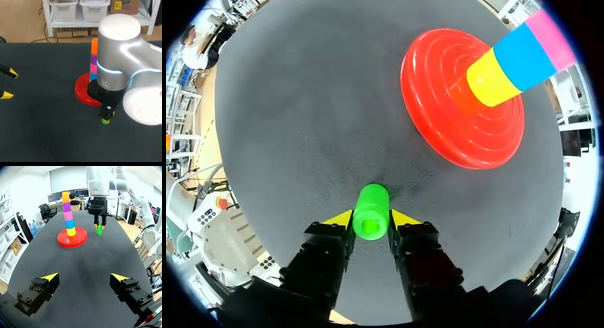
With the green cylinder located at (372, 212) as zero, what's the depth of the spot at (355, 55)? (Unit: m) by 0.044 m
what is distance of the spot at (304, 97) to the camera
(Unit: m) The spot at (304, 97) sits about 0.129 m away.
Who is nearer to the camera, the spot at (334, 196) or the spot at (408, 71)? The closer one is the spot at (408, 71).
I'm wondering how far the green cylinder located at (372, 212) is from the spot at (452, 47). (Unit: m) About 0.170 m apart.
